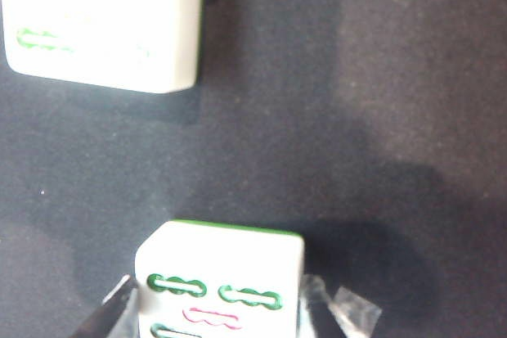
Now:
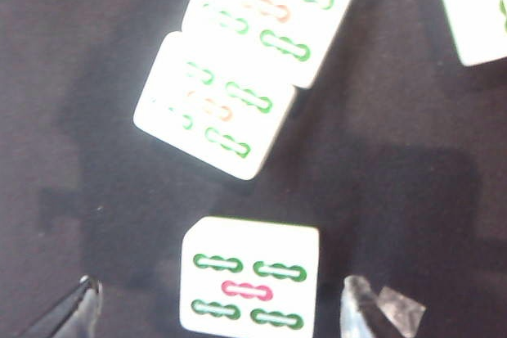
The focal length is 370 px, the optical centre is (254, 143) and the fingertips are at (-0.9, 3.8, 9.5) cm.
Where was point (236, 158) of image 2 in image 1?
[141, 70]
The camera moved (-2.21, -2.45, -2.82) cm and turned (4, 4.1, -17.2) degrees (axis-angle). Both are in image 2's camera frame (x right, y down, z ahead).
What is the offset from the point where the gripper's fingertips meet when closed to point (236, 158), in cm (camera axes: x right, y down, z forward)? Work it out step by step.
Same point in image 1: (141, 70)
Lens distortion: small
Without the rotation = (141, 70) rotated by (-4, -4.1, 17.2) degrees = (137, 61)
Disparity in x = 137 − 236 = -99 px
Pixels from centre = 137 − 254 = -117 px
Depth = (focal length × move right − pixels from centre × move ahead) ÷ disparity = (370 × (-2.21) − (-117) × (-2.82)) ÷ (-99) = (-817.7 − 329.94) ÷ (-99) = -1147.64 ÷ (-99) = 11.6 cm
Right of the camera = (x − centre x) × depth ÷ focal length = (236 − 254) × 11.6 ÷ 370 = -0.6 cm
Down from the camera = (y − centre y) × depth ÷ focal length = (158 − 143) × 11.6 ÷ 370 = 0.5 cm
Offset = (right, down, depth) − fingertips = (-0.6, 0.5, 11.6) − (-0.9, 3.8, 9.5) = (0.3, -3.3, 2.1) cm
If I closed now, would that point be between the fingertips? no
